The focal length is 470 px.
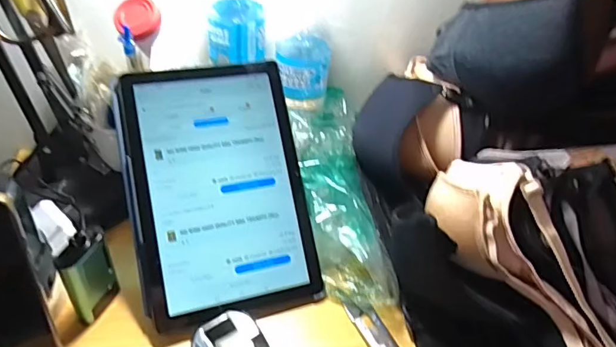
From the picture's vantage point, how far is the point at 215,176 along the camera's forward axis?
440 mm

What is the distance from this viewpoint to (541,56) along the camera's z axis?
0.406m

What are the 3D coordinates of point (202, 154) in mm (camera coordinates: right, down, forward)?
(-100, -18, 440)

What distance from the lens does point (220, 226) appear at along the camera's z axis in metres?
0.435

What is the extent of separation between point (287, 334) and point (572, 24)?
364 mm

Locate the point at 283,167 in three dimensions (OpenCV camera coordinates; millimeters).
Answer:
(-24, -6, 462)

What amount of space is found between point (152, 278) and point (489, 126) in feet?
1.220

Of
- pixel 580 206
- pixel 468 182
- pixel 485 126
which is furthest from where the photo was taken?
pixel 485 126

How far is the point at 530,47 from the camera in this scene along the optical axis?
406 millimetres

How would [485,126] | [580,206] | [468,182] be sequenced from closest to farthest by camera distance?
[580,206]
[468,182]
[485,126]

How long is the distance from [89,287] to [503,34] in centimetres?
41.8

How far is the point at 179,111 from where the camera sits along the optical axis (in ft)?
1.439

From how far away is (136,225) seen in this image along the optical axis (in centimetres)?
41.2

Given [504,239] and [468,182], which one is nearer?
[504,239]

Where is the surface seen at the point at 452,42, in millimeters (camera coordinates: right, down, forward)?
(144, -132, 475)

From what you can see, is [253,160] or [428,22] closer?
[253,160]

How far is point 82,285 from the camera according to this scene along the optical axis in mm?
383

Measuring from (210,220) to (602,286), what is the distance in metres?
0.347

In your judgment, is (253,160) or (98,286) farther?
(253,160)

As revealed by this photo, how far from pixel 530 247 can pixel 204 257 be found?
0.916 feet

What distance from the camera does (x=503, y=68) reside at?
417mm

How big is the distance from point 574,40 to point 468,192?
15.8 centimetres

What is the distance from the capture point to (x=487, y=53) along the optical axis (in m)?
0.429
